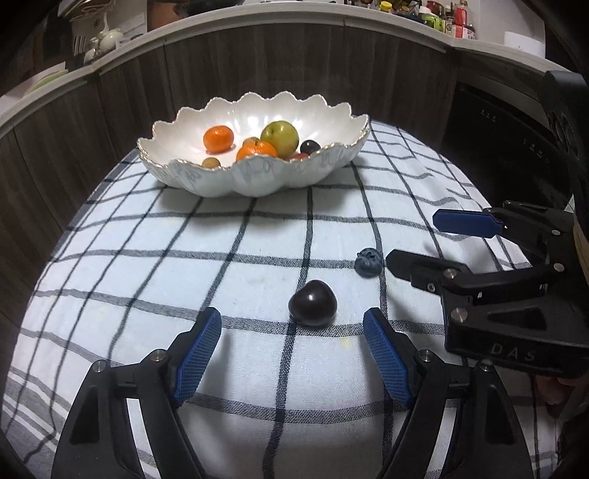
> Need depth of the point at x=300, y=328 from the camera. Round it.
5in
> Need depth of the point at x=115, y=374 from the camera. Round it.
2in
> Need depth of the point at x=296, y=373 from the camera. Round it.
5in
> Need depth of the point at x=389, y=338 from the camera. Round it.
3in
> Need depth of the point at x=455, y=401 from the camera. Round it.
4in
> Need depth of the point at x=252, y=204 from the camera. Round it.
9in
